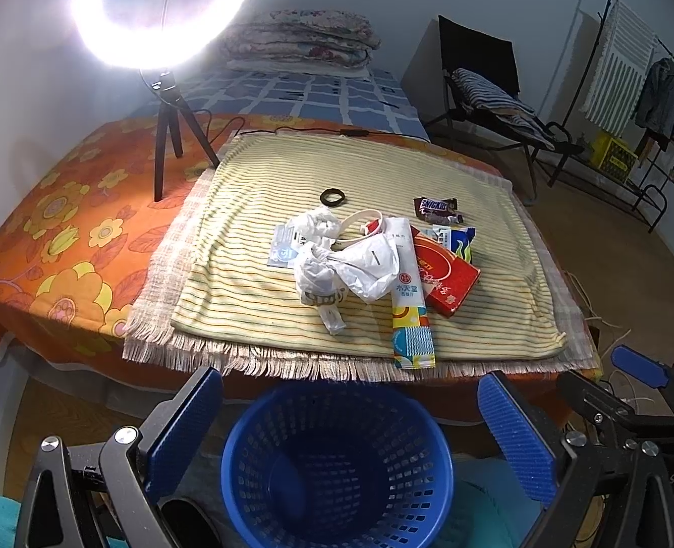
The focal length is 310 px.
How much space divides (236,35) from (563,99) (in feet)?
7.093

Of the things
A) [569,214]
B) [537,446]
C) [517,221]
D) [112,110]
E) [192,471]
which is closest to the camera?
[537,446]

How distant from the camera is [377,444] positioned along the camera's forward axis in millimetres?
439

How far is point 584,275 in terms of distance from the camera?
100.4 centimetres

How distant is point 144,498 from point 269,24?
1.532 metres

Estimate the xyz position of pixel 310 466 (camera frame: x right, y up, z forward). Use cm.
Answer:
(-5.0, -33.7, 47.0)

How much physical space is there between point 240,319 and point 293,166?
0.313m

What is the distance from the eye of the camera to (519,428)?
7.8cm

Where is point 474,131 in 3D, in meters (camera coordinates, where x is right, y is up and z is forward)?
(0.942, 0.994, 1.846)

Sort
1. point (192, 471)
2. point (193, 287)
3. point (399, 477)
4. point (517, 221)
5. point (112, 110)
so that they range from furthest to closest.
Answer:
point (112, 110) → point (517, 221) → point (192, 471) → point (399, 477) → point (193, 287)

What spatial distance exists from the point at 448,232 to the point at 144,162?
1.919 ft

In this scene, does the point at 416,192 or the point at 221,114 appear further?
the point at 221,114

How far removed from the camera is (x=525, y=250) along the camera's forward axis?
0.491 m

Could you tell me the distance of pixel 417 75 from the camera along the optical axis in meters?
1.609

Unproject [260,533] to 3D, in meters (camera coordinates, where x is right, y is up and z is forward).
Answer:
(-0.085, -0.274, 0.237)

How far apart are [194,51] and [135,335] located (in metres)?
0.397

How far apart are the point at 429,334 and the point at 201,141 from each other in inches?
17.95

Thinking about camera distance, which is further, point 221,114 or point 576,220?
point 576,220

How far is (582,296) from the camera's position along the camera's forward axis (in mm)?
896

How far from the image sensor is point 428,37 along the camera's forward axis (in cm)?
141.8

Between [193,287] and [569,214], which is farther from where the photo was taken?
[569,214]

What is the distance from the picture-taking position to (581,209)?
1.427 m

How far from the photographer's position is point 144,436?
0.069m
